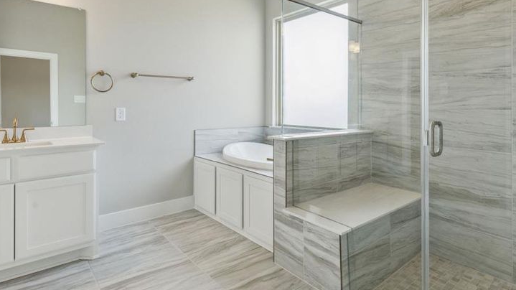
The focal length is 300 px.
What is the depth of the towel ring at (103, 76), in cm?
262.2
